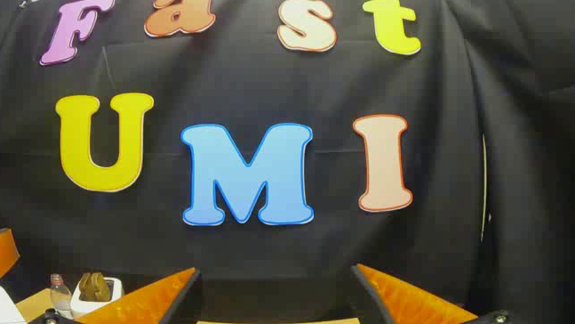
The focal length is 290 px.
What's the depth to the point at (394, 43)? 83.6 centimeters
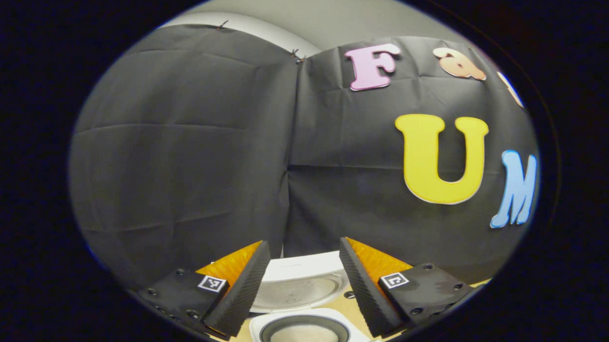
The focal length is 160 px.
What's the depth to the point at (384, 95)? 49.9 centimeters
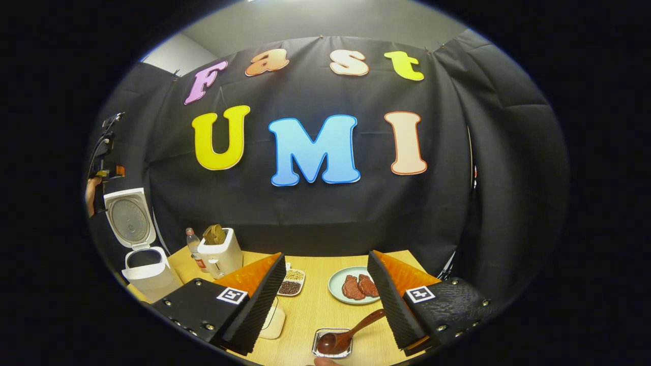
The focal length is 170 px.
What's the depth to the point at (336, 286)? 42.6 centimeters
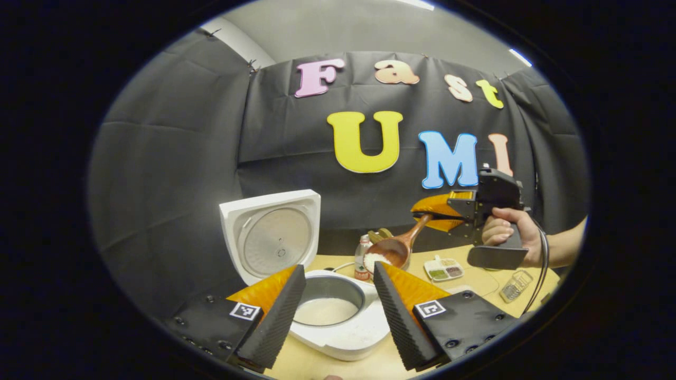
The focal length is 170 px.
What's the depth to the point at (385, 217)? 78.3 centimeters
